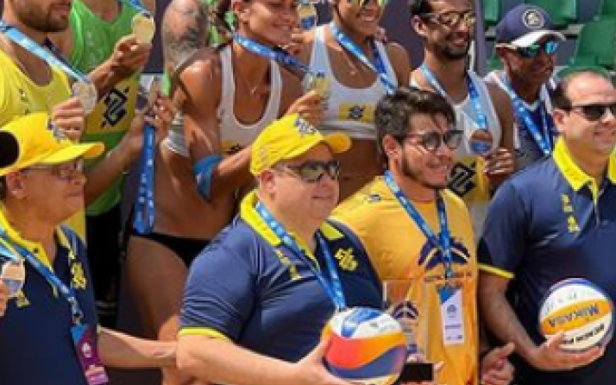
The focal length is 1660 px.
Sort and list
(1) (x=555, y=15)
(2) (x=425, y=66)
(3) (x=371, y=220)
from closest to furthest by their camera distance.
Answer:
(3) (x=371, y=220), (2) (x=425, y=66), (1) (x=555, y=15)

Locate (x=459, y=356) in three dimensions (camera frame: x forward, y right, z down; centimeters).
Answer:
(548, 50, 54)

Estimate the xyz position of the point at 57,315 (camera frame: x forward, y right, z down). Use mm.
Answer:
(4670, -711, 349)

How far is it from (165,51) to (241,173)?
786mm

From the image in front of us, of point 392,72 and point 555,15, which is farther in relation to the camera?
point 555,15

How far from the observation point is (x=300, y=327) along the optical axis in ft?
15.9

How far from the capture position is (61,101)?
217 inches

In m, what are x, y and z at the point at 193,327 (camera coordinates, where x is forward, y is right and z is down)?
(4.82, -0.33, 0.39)

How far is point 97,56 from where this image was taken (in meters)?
6.06

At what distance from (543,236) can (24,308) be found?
1.98 metres

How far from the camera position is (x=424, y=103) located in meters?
5.55

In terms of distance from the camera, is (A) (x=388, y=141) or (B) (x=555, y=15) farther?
(B) (x=555, y=15)

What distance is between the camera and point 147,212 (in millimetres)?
5914

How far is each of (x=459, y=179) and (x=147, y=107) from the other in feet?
4.45

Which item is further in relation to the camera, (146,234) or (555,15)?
(555,15)

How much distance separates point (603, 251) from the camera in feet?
18.8

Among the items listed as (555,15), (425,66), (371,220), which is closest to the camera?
(371,220)

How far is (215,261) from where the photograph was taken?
4.90m

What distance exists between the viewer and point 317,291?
4.90m

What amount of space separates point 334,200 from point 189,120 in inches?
40.5

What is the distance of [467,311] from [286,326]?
3.03ft

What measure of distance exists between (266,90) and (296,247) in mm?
1195

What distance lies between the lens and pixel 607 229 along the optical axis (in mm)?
5752
